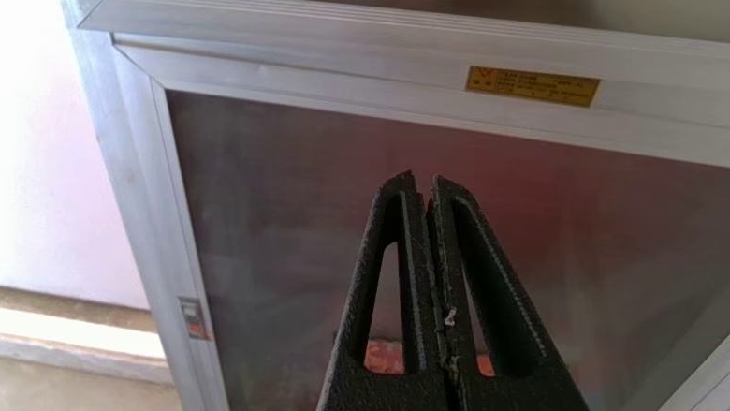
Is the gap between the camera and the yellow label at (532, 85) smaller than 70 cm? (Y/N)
Y
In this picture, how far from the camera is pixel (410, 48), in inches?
16.4 in
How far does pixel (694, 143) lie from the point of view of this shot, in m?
0.432 m
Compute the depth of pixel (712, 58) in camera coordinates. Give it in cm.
38.7 cm
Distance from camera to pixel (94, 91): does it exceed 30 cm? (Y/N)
Y
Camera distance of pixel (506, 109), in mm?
436 mm
